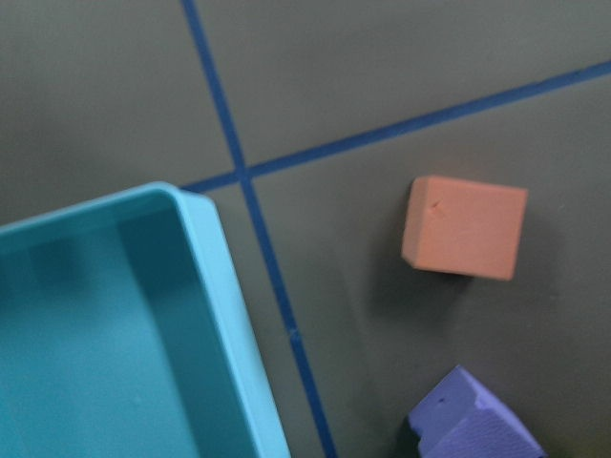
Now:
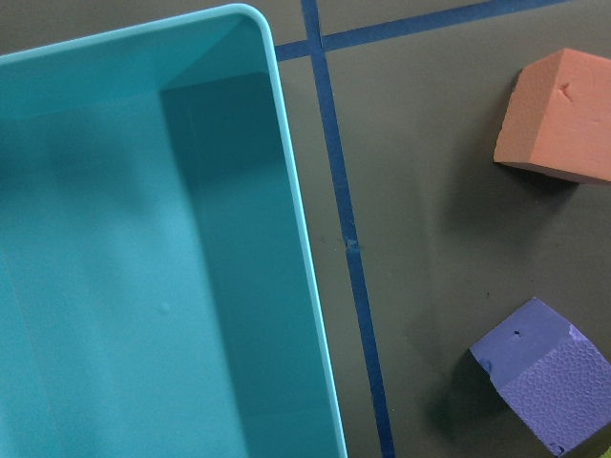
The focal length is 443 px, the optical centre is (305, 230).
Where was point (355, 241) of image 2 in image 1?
[296, 330]
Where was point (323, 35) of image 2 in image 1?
[248, 166]
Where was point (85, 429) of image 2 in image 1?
out of view
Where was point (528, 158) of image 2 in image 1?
[415, 264]
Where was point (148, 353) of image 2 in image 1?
[128, 444]
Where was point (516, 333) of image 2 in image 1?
[442, 401]
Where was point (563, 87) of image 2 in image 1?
[434, 205]
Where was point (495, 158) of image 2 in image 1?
[402, 255]
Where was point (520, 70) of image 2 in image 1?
[413, 180]
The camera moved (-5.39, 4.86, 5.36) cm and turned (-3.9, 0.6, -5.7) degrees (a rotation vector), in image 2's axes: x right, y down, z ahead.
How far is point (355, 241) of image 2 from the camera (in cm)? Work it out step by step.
Match in image 1: (296, 330)
Lens distortion: small
Corrected for the turn = (296, 330) rotated by (3.9, -0.6, 5.7) degrees = (283, 297)
Disparity in x = 283 − 355 = -72 px
Pixels from centre = 283 − 305 = -22 px
Depth = (focal length × move right − pixels from centre × move ahead) ÷ disparity = (443 × (-5.39) − (-22) × 5.36) ÷ (-72) = (-2387.77 − (-117.92)) ÷ (-72) = -2269.85 ÷ (-72) = 31.5 cm
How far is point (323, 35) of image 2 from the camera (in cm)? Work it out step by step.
Match in image 1: (248, 166)
Lens distortion: small
Corrected for the turn = (248, 166) rotated by (3.9, -0.6, 5.7) degrees = (251, 129)
Disparity in y = 129 − 35 = 94 px
Pixels from centre = 129 − 230 = -101 px
Depth = (focal length × move down − pixels from centre × move ahead) ÷ disparity = (443 × 4.86 − (-101) × 5.36) ÷ 94 = (2152.98 − (-541.36)) ÷ 94 = 2694.34 ÷ 94 = 28.7 cm
